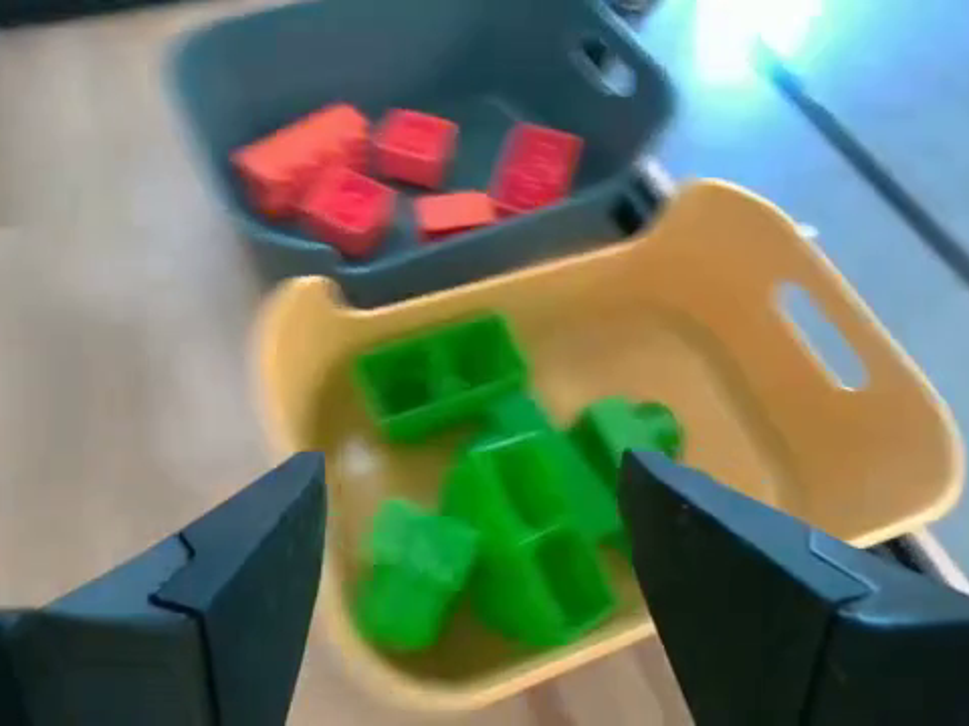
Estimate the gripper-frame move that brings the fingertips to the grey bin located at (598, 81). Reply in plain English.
The fingertips will meet the grey bin located at (598, 81) after a gripper-frame move of 3.1 in to the right, 2.9 in up and 10.1 in forward.
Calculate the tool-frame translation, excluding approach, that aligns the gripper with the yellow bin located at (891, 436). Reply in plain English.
The in-plane displacement from the gripper axis to the yellow bin located at (891, 436) amounts to 5.9 in to the right and 1.7 in down.
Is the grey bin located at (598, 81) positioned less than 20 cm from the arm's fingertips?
no
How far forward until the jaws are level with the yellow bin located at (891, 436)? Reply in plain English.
The gripper's remaining advance to be level with the yellow bin located at (891, 436) is 4.0 in.
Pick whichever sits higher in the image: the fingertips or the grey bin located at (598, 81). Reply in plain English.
The grey bin located at (598, 81) is higher in the image.
